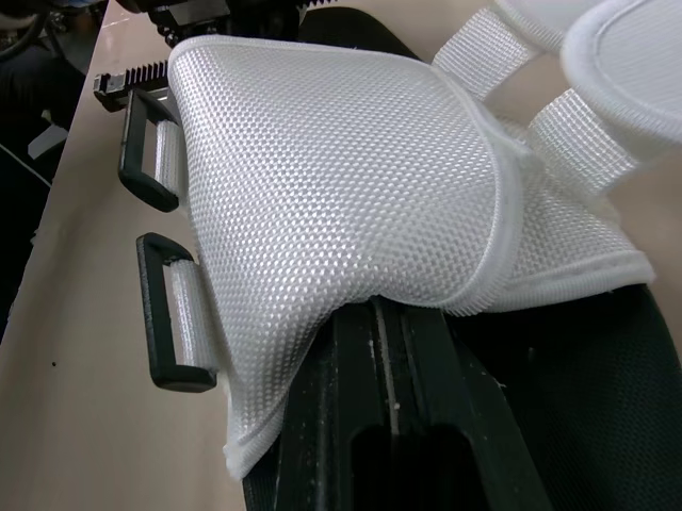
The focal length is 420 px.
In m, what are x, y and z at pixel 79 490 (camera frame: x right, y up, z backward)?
(-0.072, -0.063, -0.113)

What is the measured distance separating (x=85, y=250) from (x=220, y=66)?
116 millimetres

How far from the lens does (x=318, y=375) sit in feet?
0.205

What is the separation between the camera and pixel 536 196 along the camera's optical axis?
0.292 ft

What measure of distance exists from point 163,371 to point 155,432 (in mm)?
65

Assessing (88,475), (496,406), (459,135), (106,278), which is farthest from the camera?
(106,278)

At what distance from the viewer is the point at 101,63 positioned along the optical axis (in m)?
0.313

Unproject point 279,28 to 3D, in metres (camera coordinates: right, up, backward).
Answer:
(-0.029, 0.104, -0.188)

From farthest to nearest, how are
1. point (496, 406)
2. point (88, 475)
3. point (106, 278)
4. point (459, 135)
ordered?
point (106, 278)
point (88, 475)
point (459, 135)
point (496, 406)

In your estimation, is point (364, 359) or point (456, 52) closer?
point (364, 359)

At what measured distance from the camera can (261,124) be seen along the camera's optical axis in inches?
3.60

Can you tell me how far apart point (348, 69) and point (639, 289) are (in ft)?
0.290

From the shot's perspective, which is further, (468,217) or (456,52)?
(456,52)

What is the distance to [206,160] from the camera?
9.4 cm

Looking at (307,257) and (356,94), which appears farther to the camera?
(356,94)

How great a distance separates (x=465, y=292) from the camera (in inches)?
2.85

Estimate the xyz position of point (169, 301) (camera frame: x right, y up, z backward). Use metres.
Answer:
(-0.035, -0.009, -0.084)

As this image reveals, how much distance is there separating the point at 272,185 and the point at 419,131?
0.033m

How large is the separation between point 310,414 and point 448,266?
3.3cm

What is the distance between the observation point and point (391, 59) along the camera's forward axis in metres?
0.111

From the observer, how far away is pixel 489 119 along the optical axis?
3.69 inches

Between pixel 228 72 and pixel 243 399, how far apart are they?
0.078 meters

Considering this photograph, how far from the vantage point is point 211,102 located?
10.0cm
